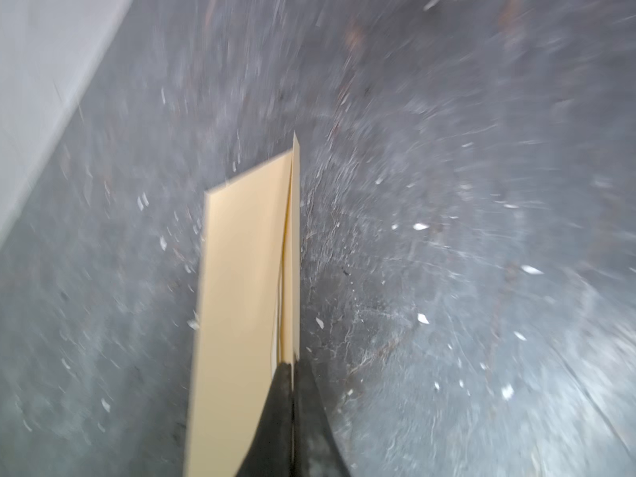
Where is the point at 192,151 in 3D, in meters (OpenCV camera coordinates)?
(-0.119, -0.077, 0.239)

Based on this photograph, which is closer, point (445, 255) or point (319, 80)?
point (445, 255)

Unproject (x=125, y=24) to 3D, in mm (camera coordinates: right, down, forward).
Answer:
(-250, -260, 312)

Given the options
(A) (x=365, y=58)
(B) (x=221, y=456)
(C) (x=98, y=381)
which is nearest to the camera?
(B) (x=221, y=456)

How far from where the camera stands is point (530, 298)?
0.489 ft

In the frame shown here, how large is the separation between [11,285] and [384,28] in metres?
0.483

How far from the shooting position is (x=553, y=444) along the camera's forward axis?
13.9 cm

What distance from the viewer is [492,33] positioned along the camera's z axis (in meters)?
0.175

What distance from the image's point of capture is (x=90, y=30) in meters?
0.321

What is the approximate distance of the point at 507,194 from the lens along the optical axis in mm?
159

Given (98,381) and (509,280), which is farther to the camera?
(98,381)

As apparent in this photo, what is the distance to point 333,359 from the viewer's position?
173mm

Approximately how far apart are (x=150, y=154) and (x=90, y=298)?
14.9 centimetres

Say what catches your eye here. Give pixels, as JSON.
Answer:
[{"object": "envelope", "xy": [245, 289]}]

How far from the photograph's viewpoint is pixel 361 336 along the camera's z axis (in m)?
0.170

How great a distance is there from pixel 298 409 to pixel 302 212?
0.136 metres

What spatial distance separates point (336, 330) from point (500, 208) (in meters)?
0.116

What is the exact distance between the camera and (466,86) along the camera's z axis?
0.175 m
